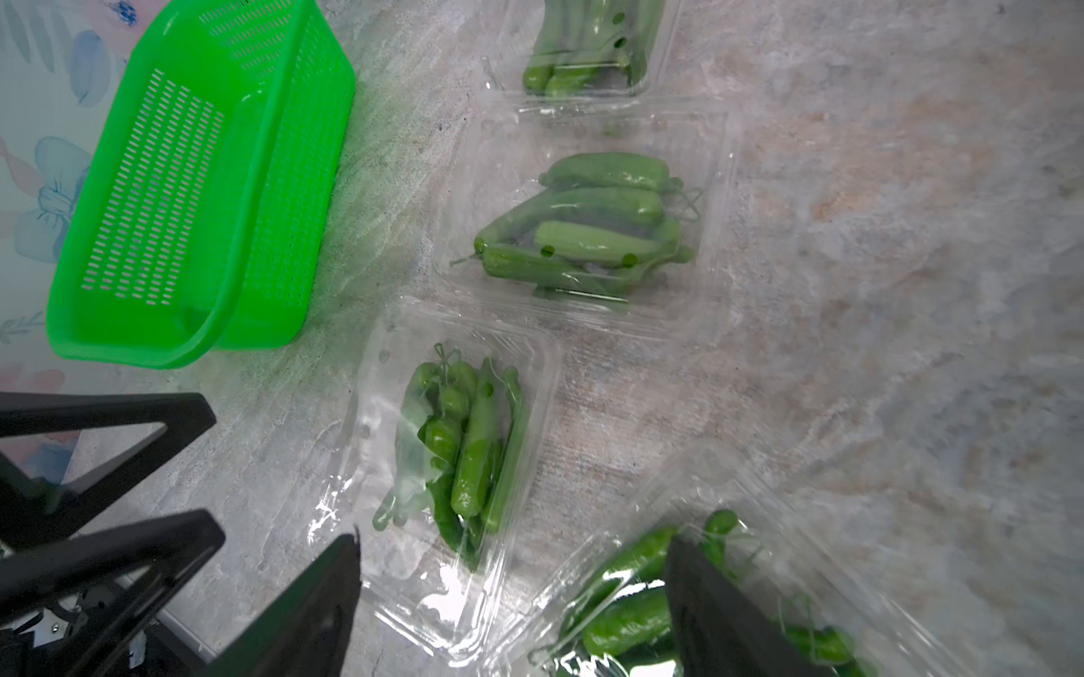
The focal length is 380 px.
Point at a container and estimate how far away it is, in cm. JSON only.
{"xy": [679, 130], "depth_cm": 28.2}
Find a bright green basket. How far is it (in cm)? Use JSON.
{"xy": [186, 269], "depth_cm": 44.4}
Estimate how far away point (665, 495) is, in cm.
23.5
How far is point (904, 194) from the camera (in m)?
0.225
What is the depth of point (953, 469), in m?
0.192
